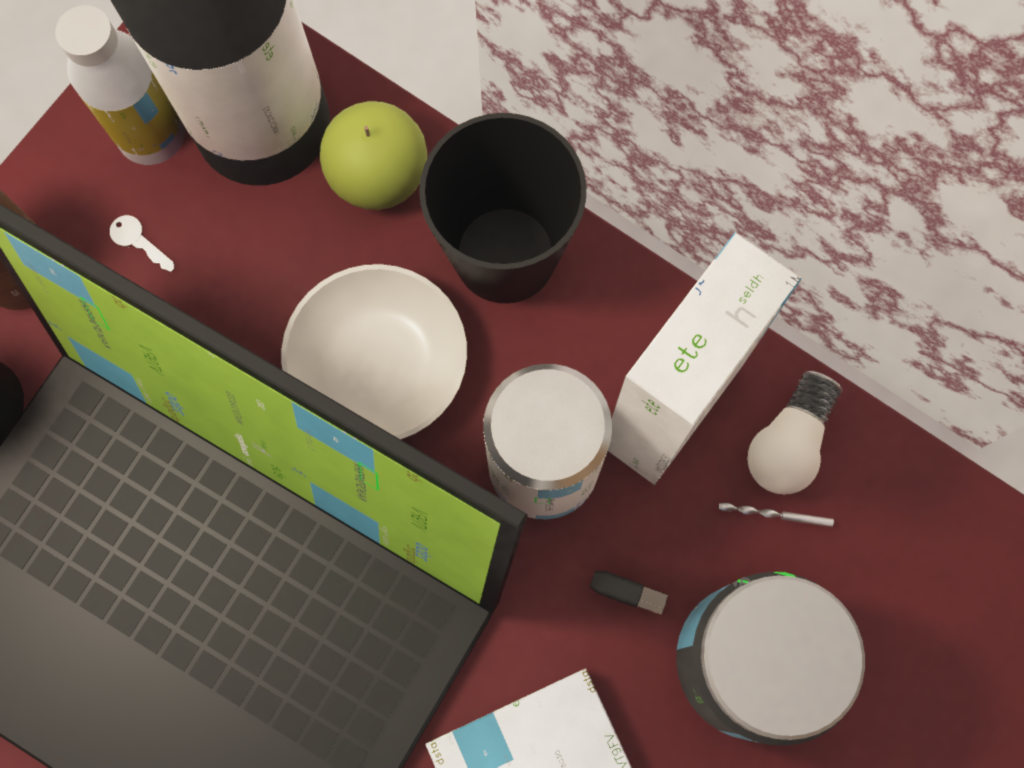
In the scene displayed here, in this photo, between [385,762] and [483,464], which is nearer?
[385,762]

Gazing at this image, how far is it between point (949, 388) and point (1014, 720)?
842 millimetres

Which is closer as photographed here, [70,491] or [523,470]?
[523,470]

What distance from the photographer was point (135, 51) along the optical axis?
2.369 feet

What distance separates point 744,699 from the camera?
0.64 m

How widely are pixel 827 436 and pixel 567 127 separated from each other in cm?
87.0

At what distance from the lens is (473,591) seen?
70.7 cm

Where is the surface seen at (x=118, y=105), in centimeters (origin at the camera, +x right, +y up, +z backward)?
(-22.7, 16.1, -73.1)

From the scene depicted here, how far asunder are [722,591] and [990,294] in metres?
0.72

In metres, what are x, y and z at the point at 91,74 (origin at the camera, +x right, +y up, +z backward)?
(-0.235, 0.173, -0.707)

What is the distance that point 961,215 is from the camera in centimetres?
116.9

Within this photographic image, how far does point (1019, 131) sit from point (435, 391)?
21.74 inches

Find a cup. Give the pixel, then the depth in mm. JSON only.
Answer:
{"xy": [503, 202], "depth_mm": 791}

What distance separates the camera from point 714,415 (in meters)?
0.77

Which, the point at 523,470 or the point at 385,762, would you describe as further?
the point at 385,762

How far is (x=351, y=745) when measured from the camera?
2.343 ft

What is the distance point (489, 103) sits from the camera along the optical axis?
1646 millimetres

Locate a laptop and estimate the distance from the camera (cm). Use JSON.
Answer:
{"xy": [219, 549], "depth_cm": 74.1}

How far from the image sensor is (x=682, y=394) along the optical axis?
1.942 feet
